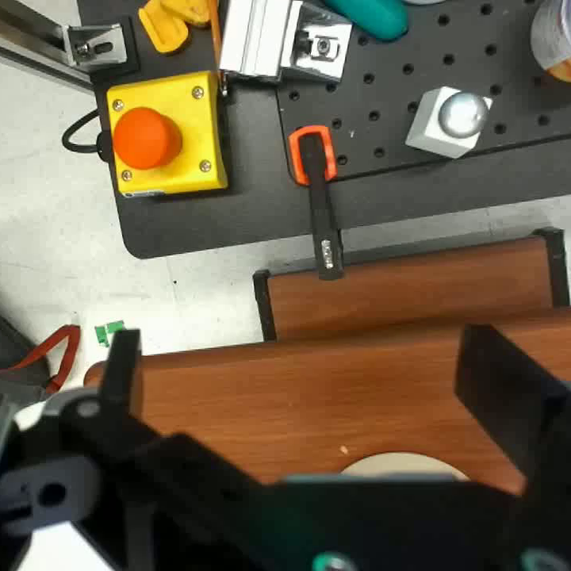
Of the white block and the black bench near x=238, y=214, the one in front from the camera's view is the white block.
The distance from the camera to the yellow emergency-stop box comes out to 421 mm.
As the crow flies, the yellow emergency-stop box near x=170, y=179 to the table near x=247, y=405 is 176 mm.
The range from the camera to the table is 432 mm.
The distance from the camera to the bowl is 405 mm.
